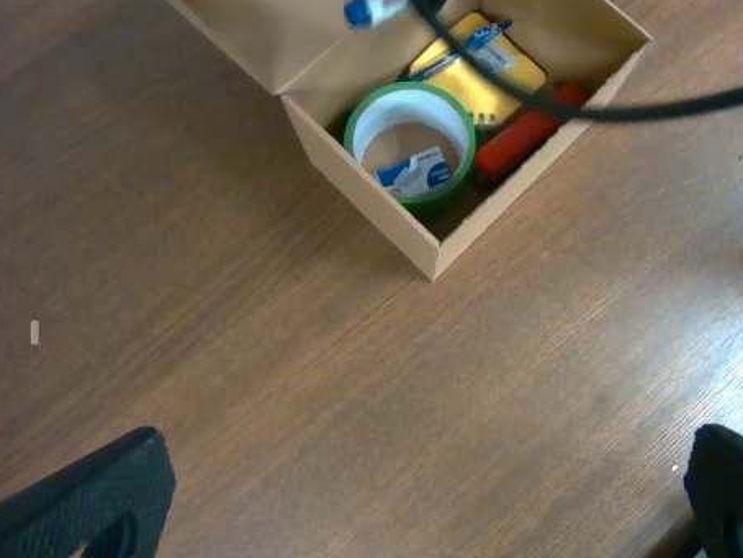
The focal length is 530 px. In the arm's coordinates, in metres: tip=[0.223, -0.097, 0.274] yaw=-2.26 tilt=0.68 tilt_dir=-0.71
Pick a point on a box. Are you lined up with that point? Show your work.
Box: pixel (265, 12)
Where the gripper would land, going straight down: (429, 403)
Offset right in the image ≈ -0.105 m
Offset up in the image ≈ 0.241 m
Image right, in the arm's axes = (cos(yaw), sin(yaw)) = (cos(-2.26), sin(-2.26)) = (-0.636, -0.772)
Image up, in the arm's axes = (-sin(yaw), cos(yaw)) = (0.772, -0.636)
Move = offset right * image right + offset up * image up = -0.105 * (-0.636, -0.772) + 0.241 * (0.772, -0.636) = (0.253, -0.072) m
Target = tip + move = (0.223, -0.097) + (0.253, -0.072) = (0.476, -0.169) m
Distance to move = sqrt(0.253^2 + (-0.072)^2) = 0.263 m
Lined up (within 0.02 m)? 0.263 >= 0.02, so no
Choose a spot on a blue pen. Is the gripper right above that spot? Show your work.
Blue pen: pixel (488, 33)
Where the gripper would land, going straight down: (429, 403)
Offset right in the image ≈ 0.044 m
Offset up in the image ≈ 0.274 m
Image right, in the arm's axes = (cos(yaw), sin(yaw)) = (cos(-2.26), sin(-2.26)) = (-0.636, -0.772)
Image up, in the arm's axes = (-sin(yaw), cos(yaw)) = (0.772, -0.636)
Move = offset right * image right + offset up * image up = 0.044 * (-0.636, -0.772) + 0.274 * (0.772, -0.636) = (0.184, -0.208) m
Target = tip + move = (0.223, -0.097) + (0.184, -0.208) = (0.407, -0.305) m
Distance to move = sqrt(0.184^2 + (-0.208)^2) = 0.278 m
Lined up (within 0.02 m)? 0.278 >= 0.02, so no
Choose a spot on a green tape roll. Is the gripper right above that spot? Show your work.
Green tape roll: pixel (408, 102)
Where the gripper would land, going straight down: (429, 403)
Offset right in the image ≈ -0.016 m
Offset up in the image ≈ 0.212 m
Image right, in the arm's axes = (cos(yaw), sin(yaw)) = (cos(-2.26), sin(-2.26)) = (-0.636, -0.772)
Image up, in the arm's axes = (-sin(yaw), cos(yaw)) = (0.772, -0.636)
Move = offset right * image right + offset up * image up = -0.016 * (-0.636, -0.772) + 0.212 * (0.772, -0.636) = (0.174, -0.122) m
Target = tip + move = (0.223, -0.097) + (0.174, -0.122) = (0.397, -0.219) m
Distance to move = sqrt(0.174^2 + (-0.122)^2) = 0.213 m
Lined up (within 0.02 m)? 0.213 >= 0.02, so no
